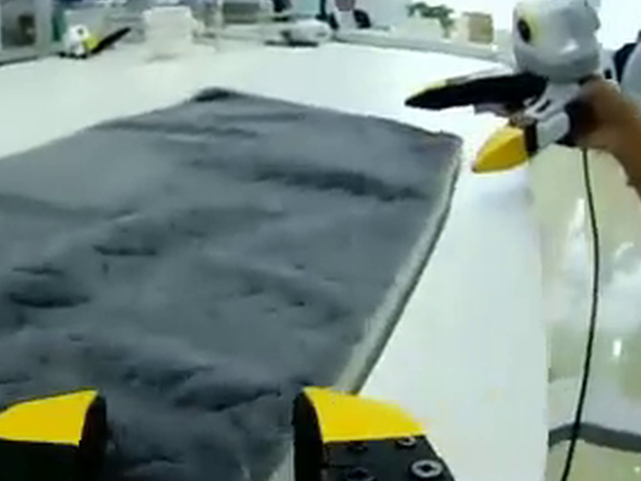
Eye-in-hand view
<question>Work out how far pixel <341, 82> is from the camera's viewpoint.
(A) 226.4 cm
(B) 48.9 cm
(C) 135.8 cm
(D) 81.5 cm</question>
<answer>D</answer>
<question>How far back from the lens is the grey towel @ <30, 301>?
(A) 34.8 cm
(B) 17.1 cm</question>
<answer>B</answer>
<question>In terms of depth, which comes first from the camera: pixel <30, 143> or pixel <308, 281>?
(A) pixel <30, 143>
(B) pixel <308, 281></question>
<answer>B</answer>
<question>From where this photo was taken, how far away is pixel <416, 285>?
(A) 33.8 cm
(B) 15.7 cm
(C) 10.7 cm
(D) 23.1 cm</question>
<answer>D</answer>
